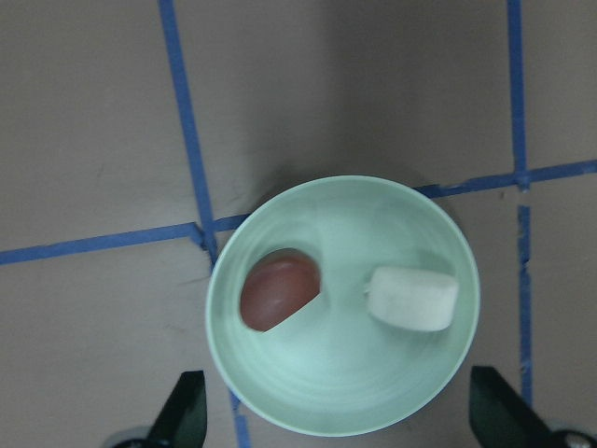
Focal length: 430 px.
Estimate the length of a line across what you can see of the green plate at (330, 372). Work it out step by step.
Actual size ≈ 19.7 cm
Opposite edges: (207, 306), (478, 306)
Size in pixels = 478 - 207 = 271 px
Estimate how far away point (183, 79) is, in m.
0.305
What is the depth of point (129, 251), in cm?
32.7
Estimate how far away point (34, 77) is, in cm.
30.0
